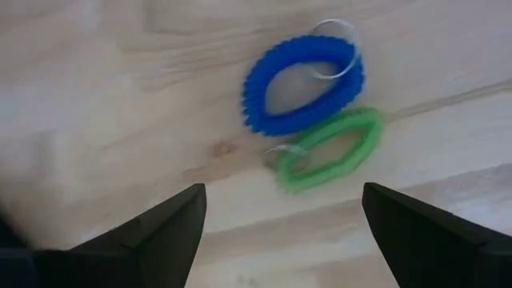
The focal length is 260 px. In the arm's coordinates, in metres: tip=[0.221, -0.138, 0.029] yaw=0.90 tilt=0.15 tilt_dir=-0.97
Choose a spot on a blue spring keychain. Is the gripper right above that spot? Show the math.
Blue spring keychain: pixel (303, 84)
Where the gripper would land: (279, 151)
Error right in the picture ≈ 0.010 m
Error up in the picture ≈ 0.035 m
Picture right, in the arm's axes = (cos(yaw), sin(yaw)) = (cos(0.90), sin(0.90)) = (0.622, 0.783)
Picture up, in the arm's axes = (-sin(yaw), cos(yaw)) = (-0.783, 0.622)
Move = error right × picture right + error up × picture up = 0.010 × (0.622, 0.783) + 0.035 × (-0.783, 0.622) = (-0.021, 0.030) m
Target = tip + move = (0.221, -0.138) + (-0.021, 0.030) = (0.200, -0.108) m
Length of the move = √((-0.021)² + 0.030²) = 0.037 m
Lined up (within 0.02 m)? 0.037 ≥ 0.02, so no
